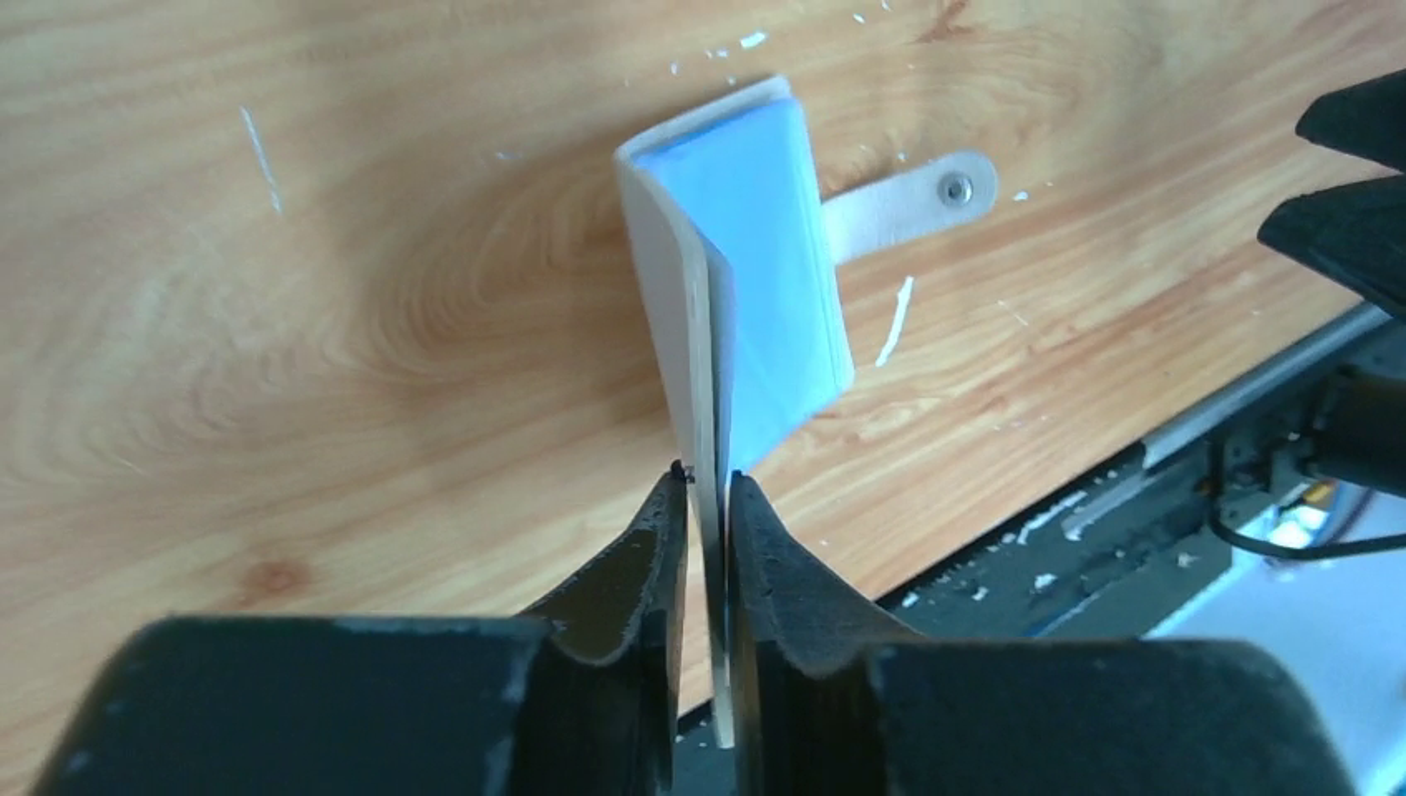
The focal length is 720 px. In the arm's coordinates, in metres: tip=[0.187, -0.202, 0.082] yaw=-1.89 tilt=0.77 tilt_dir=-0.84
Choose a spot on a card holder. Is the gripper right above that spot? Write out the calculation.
Card holder: pixel (765, 267)
Where the gripper would land: (601, 407)
Error right in the picture: about 0.041 m
Error up in the picture: about 0.042 m
Picture right, in the arm's axes = (cos(yaw), sin(yaw)) = (cos(-1.89), sin(-1.89)) = (-0.314, -0.949)
Picture up, in the arm's axes = (-sin(yaw), cos(yaw)) = (0.949, -0.314)
Move = error right * picture right + error up * picture up = 0.041 * (-0.314, -0.949) + 0.042 * (0.949, -0.314) = (0.027, -0.052) m
New position = tip + move = (0.187, -0.202) + (0.027, -0.052) = (0.214, -0.254) m
Distance to move = sqrt(0.027^2 + (-0.052)^2) = 0.059 m
Lined up (within 0.02 m)? 0.059 >= 0.02, so no
